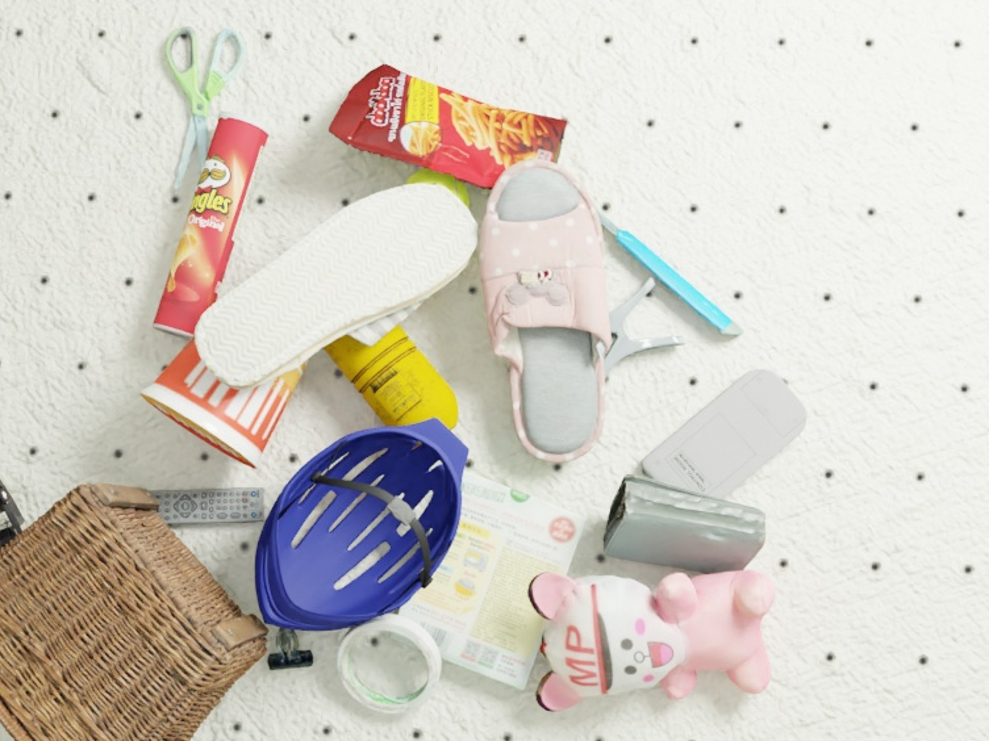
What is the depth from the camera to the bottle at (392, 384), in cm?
111.1
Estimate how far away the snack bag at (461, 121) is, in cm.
112.8
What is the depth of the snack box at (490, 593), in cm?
110.9
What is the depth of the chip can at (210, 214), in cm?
114.5
